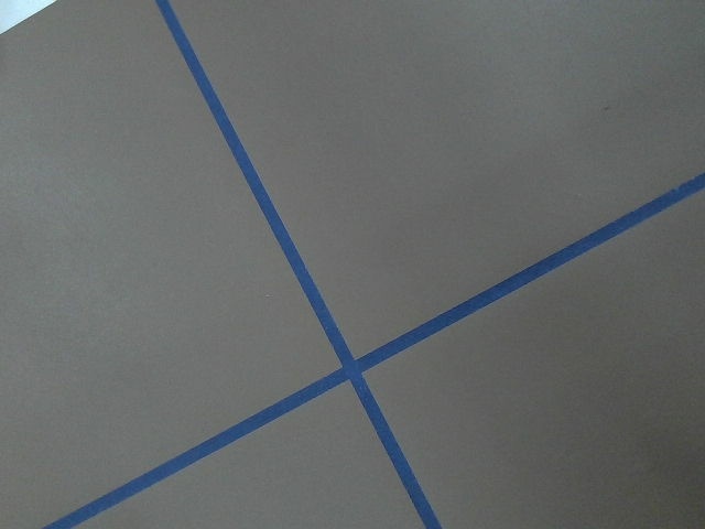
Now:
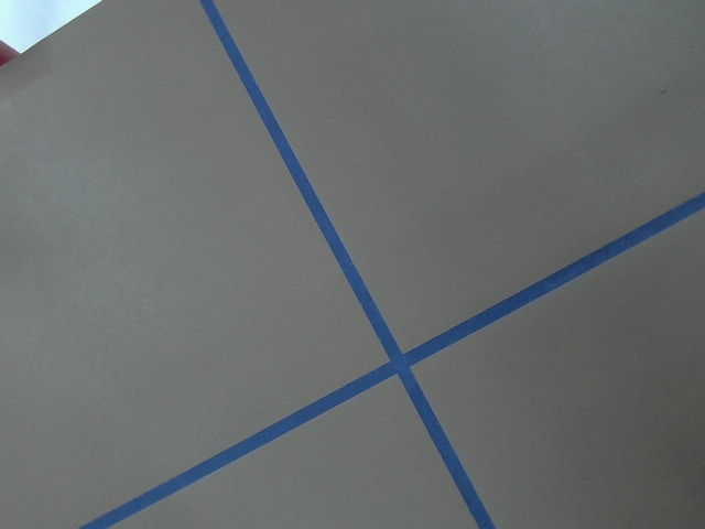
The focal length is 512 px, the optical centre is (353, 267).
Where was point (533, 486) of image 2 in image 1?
[478, 488]
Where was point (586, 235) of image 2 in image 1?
[532, 246]
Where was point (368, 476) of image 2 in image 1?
[320, 480]
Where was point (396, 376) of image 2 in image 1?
[348, 382]
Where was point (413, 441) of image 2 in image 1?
[364, 445]
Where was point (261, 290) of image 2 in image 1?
[216, 296]
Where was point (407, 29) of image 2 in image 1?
[363, 40]
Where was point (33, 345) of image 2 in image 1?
out of view
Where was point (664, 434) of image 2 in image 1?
[602, 438]
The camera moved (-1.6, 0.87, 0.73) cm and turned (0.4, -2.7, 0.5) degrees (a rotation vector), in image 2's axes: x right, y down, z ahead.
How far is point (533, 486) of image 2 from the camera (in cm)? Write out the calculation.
In image 1: (478, 488)
Lens distortion: small
With the camera's turn undone = (478, 488) rotated by (-0.4, 2.7, -0.5) degrees = (506, 494)
Shift in x = 506 - 533 = -27 px
Pixels from centre = 506 - 353 = 153 px
Depth = (focal length * move right - pixels from centre * move ahead) / shift = (512 * (-1.6) - 153 * 0.73) / (-27) = (-819.2 - 111.69) / (-27) = -930.89 / (-27) = 34.5 cm
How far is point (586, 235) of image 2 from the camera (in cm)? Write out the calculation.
In image 1: (532, 246)
Lens distortion: small
With the camera's turn undone = (532, 246) rotated by (-0.4, 2.7, -0.5) degrees = (559, 248)
Shift in x = 559 - 586 = -27 px
Pixels from centre = 559 - 353 = 206 px
Depth = (focal length * move right - pixels from centre * move ahead) / shift = (512 * (-1.6) - 206 * 0.73) / (-27) = (-819.2 - 150.38) / (-27) = -969.58 / (-27) = 35.9 cm
